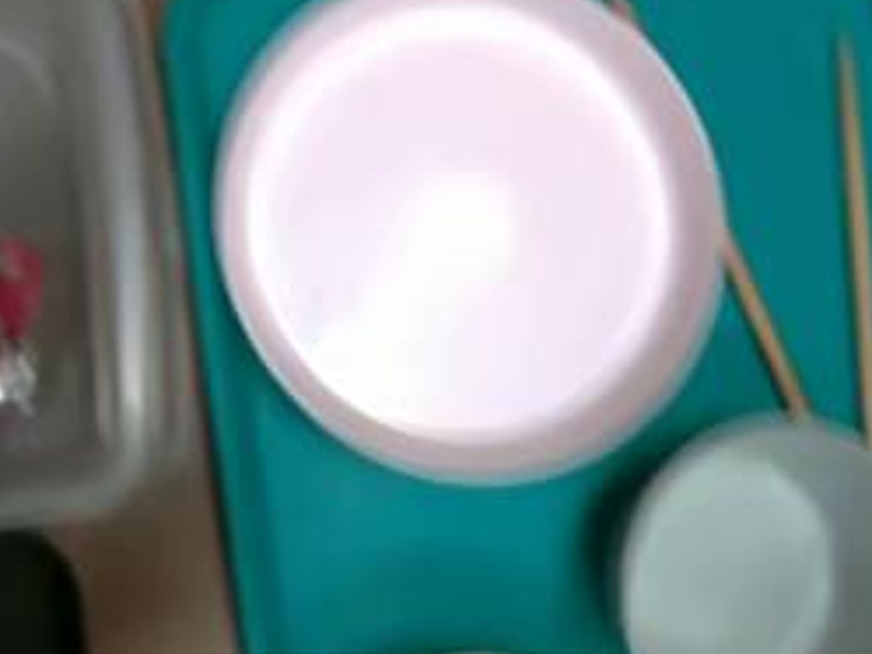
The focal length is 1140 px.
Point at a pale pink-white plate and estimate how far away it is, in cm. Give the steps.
Location: (467, 197)
Opposite edges: (218, 220), (723, 220)
Apparent size = 723 - 218 = 505 px
Actual size ~ 18.8 cm
Depth = focal length * actual size / apparent size = 1140 * 18.8 / 505 = 42.4 cm
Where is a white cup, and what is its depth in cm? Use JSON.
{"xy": [779, 568], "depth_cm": 43.6}
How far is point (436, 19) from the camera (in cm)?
41.8
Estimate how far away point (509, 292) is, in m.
0.43
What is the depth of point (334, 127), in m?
0.42
